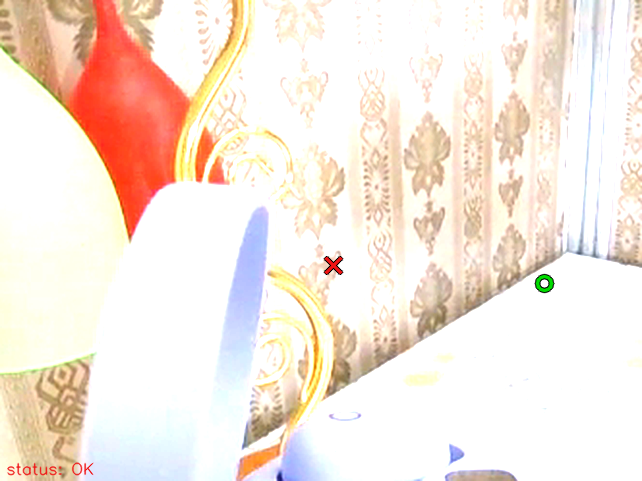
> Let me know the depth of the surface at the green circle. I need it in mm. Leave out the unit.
775
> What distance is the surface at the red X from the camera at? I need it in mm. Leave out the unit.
594
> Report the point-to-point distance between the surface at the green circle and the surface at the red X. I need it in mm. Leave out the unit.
290
